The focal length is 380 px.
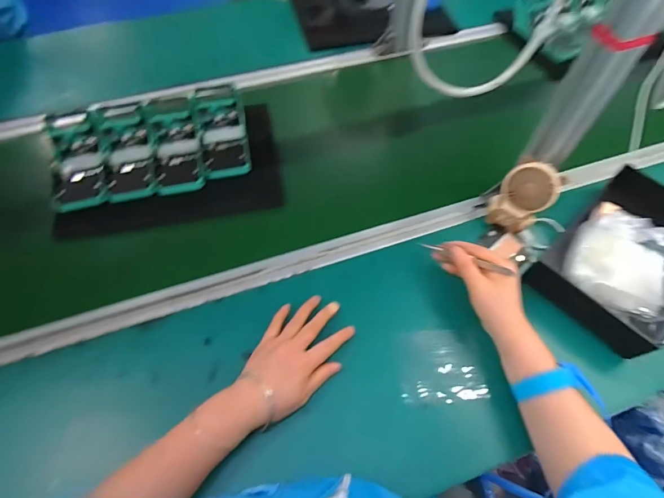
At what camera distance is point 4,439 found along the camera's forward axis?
46.8 centimetres

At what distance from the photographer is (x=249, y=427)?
1.332ft

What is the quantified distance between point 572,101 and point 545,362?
0.314 metres

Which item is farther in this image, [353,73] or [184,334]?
[353,73]

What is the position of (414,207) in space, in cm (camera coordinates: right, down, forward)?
(14.7, -7.4, 68.4)

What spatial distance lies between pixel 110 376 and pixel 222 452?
0.185 metres

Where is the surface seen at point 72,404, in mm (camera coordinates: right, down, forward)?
(-324, 194, 477)

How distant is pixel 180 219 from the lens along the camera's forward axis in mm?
661

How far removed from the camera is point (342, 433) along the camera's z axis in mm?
465

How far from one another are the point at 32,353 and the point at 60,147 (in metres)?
0.360

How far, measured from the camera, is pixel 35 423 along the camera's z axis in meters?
0.473

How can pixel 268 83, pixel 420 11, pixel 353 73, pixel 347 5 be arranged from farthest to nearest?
1. pixel 347 5
2. pixel 353 73
3. pixel 268 83
4. pixel 420 11

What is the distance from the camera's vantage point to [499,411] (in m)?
0.456

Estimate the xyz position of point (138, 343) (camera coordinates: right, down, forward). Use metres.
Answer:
(-0.241, 0.118, 0.476)

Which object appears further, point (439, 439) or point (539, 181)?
point (539, 181)

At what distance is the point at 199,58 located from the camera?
4.189ft

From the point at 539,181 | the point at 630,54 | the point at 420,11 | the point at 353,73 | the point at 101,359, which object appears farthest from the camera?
the point at 353,73

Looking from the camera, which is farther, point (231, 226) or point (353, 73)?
point (353, 73)

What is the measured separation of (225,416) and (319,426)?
0.116m

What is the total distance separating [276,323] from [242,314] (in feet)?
0.162

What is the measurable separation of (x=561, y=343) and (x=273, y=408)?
38.9 centimetres

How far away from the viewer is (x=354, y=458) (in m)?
0.458

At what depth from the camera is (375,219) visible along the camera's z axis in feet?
2.083
